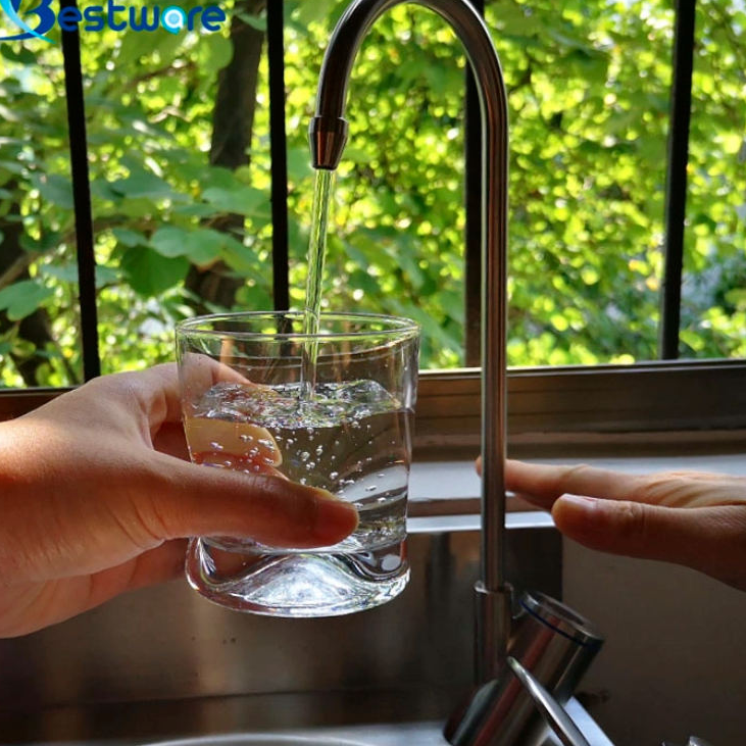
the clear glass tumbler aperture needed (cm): 7.8
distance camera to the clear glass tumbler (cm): 48.5
